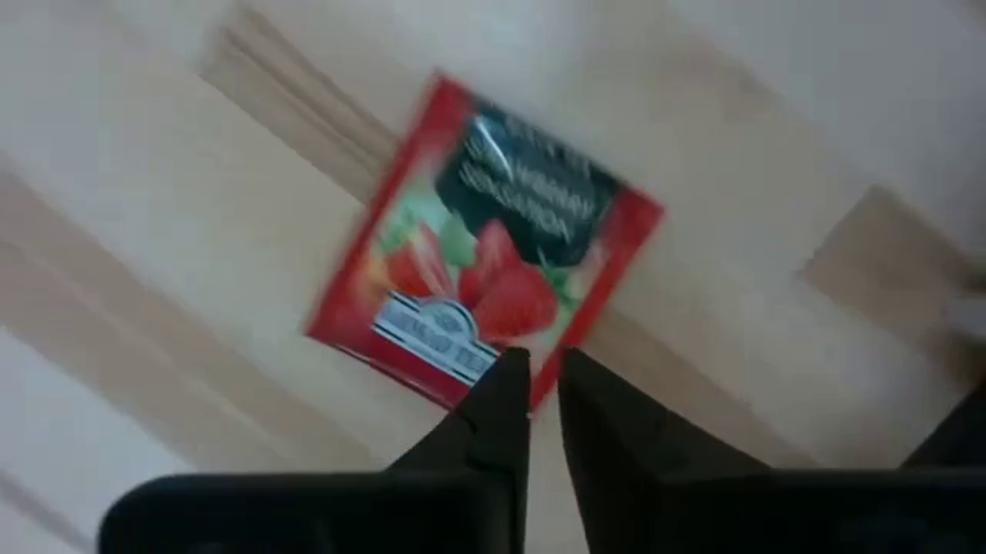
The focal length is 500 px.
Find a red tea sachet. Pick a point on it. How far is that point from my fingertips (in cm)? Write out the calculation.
Where the fingertips would meet: pixel (543, 365), depth ≈ 10.9 cm
Red tea sachet: pixel (504, 230), depth ≈ 12.5 cm
Forward = object depth - fingertip depth = 12.5 - 10.9 = 1.6 cm
Right of the fingertips ≈ -0.8 cm
Down from the fingertips ≈ -3.1 cm
Straight-line distance = √(forward² + right² + down²) = √(1.6² + (-0.8)² + (-3.1)²) = 3.6 cm
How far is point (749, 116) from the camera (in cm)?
12.4
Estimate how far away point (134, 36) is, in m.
0.128
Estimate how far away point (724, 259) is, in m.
0.129
